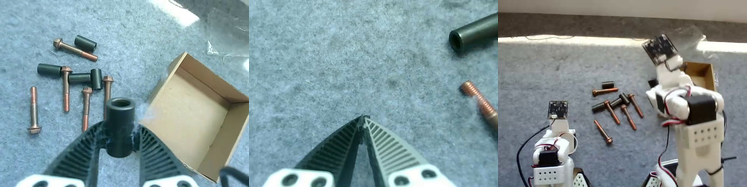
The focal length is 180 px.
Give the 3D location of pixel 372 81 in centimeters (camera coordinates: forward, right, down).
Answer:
(14.0, 0.0, -0.9)

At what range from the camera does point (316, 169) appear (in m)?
0.080

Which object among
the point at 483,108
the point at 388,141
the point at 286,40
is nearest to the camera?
the point at 388,141

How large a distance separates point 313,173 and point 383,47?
0.104m

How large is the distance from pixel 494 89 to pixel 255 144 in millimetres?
192

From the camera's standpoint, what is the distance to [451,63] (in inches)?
5.40

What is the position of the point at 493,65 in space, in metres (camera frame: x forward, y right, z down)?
(0.135, 0.092, -0.021)

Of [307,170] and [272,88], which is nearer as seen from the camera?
[307,170]

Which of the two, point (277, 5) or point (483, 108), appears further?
point (277, 5)

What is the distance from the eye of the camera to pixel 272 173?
13.7 cm

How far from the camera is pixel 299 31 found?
148mm

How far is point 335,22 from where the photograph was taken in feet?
0.481

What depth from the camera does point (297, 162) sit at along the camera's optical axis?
137 mm

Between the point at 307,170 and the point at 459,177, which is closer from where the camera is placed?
the point at 307,170

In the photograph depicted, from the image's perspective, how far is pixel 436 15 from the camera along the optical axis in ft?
0.465

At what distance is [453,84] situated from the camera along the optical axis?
0.445 ft

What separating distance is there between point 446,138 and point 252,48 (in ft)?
0.573

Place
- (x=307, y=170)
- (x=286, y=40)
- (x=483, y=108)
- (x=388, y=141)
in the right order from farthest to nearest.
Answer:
1. (x=286, y=40)
2. (x=483, y=108)
3. (x=388, y=141)
4. (x=307, y=170)

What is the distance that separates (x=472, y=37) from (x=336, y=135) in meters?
0.115

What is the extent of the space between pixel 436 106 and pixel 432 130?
0.060 feet

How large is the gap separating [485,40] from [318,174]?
0.139m

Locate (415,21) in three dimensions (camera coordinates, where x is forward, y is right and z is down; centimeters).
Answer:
(14.2, 3.4, -5.8)

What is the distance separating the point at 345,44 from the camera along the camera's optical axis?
144mm
